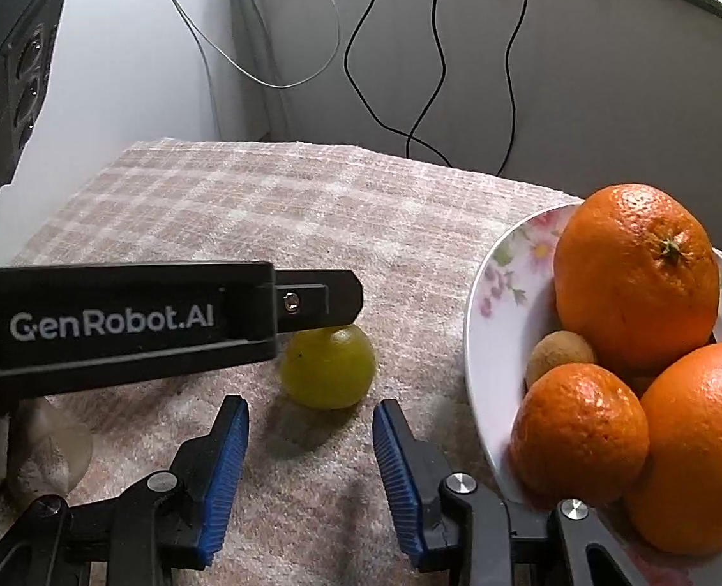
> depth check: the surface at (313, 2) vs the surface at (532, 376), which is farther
surface at (313, 2)
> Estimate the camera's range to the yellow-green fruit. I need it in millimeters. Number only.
131
